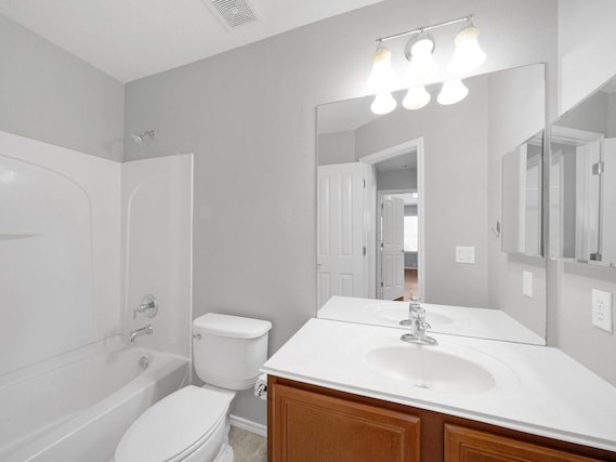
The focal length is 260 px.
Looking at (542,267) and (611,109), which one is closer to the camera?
(611,109)

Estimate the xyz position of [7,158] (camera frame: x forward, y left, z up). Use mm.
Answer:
(1398, 1674, 404)

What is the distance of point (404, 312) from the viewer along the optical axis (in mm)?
1272

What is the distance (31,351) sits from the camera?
4.83ft

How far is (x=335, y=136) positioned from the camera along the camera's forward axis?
4.56 feet

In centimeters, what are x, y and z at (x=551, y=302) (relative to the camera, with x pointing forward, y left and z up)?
(105, -97, -29)

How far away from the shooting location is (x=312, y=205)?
1434 mm

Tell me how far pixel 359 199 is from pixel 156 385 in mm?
1559

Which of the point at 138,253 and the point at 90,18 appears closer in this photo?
the point at 90,18

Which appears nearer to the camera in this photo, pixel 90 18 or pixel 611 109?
pixel 611 109

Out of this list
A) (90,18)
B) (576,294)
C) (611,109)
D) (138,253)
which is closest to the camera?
(611,109)

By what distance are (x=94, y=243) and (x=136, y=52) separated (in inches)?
52.8

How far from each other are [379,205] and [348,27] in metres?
0.96

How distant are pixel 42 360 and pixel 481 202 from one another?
2550mm

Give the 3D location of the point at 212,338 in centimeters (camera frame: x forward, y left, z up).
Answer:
(146, 55, -61)

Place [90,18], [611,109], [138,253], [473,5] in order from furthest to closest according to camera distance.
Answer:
[138,253] → [90,18] → [473,5] → [611,109]

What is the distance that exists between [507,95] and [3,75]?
2.58 m

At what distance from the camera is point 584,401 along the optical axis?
725mm

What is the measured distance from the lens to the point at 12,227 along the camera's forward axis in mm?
1418

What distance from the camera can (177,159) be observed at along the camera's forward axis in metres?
1.78

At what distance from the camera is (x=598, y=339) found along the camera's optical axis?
0.84 metres

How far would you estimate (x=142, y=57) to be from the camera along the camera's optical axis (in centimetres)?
172

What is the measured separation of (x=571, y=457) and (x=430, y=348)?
476 mm
